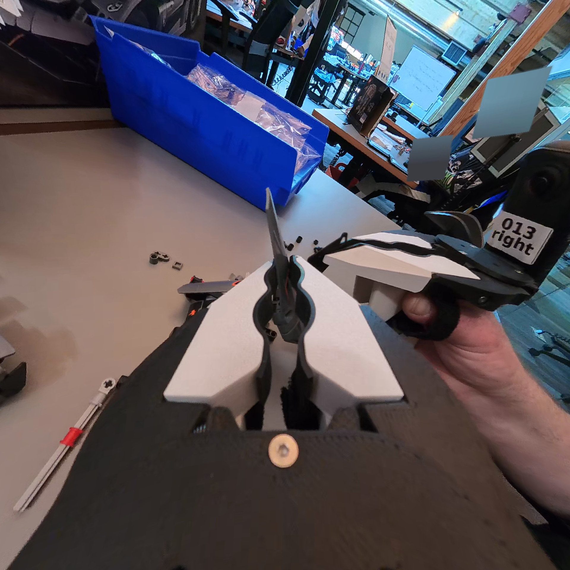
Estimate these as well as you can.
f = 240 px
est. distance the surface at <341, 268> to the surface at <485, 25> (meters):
7.50
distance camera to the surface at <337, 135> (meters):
1.50
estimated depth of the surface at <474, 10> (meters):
4.43
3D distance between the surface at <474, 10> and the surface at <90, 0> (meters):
7.34
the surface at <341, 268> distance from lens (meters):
0.15
